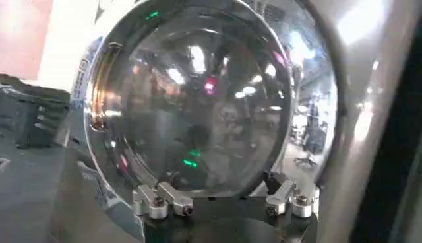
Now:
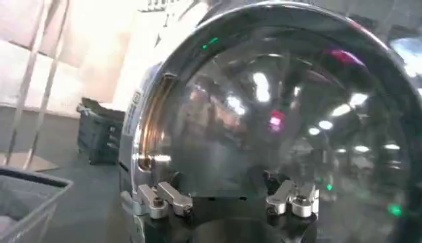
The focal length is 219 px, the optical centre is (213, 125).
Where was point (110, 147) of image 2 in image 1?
[40, 128]
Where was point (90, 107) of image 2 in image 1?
[9, 84]
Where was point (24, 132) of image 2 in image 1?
out of view
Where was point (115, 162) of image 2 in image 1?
[49, 145]
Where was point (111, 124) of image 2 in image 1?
[39, 103]
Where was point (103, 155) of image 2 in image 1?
[33, 138]
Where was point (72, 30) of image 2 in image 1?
out of view
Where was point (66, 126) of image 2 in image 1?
out of view
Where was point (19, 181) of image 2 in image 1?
out of view
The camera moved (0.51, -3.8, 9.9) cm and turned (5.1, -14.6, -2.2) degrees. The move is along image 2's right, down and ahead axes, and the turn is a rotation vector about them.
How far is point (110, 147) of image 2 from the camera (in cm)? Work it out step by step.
Match in image 1: (40, 128)
Lens distortion: small
Without the rotation = (40, 128) rotated by (-5.1, 14.6, 2.2) degrees = (116, 141)
Shift in x = 116 - 110 = 6 px, too small to triangulate
Depth by eye ≈ 173.0 cm
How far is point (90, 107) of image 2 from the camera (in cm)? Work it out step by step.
Match in image 1: (9, 84)
Lens distortion: small
Without the rotation = (9, 84) rotated by (-5.1, 14.6, 2.2) degrees = (97, 104)
Shift in x = 97 - 90 = 7 px, too small to triangulate
Depth by eye ≈ 169.9 cm
